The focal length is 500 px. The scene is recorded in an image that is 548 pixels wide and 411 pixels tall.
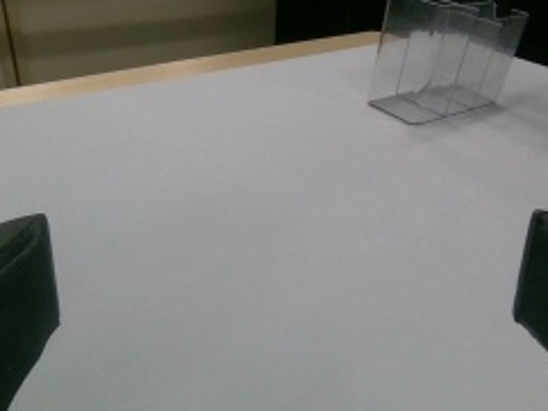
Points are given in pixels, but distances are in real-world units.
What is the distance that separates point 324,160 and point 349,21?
1291 mm

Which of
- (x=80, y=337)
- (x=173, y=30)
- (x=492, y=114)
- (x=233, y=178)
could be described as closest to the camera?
(x=80, y=337)

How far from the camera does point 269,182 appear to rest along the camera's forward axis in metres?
0.335

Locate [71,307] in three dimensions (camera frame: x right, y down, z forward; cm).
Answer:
(-9.5, 4.8, 22.5)

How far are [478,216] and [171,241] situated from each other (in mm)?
196

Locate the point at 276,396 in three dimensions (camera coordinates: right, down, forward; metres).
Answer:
(0.001, 0.077, 0.201)

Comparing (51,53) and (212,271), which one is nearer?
(212,271)

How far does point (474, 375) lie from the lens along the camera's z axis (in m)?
0.222

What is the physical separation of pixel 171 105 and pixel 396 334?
0.904 feet

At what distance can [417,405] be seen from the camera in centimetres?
20.6

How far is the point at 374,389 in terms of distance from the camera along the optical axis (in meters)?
0.210

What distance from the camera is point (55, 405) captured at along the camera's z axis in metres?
0.185

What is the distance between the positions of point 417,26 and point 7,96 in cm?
38.4

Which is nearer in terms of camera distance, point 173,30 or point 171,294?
point 171,294

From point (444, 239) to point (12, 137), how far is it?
305 mm

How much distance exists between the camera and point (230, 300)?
0.791 ft

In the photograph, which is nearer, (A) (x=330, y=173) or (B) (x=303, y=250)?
(B) (x=303, y=250)

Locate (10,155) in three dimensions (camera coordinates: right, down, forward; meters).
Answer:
(-0.183, -0.035, 0.329)

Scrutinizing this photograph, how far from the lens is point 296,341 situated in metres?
0.226

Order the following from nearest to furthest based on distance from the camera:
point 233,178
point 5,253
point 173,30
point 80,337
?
point 5,253, point 80,337, point 233,178, point 173,30

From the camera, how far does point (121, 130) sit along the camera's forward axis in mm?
374

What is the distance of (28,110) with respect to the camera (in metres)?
0.385

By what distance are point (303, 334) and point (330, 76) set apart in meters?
0.351
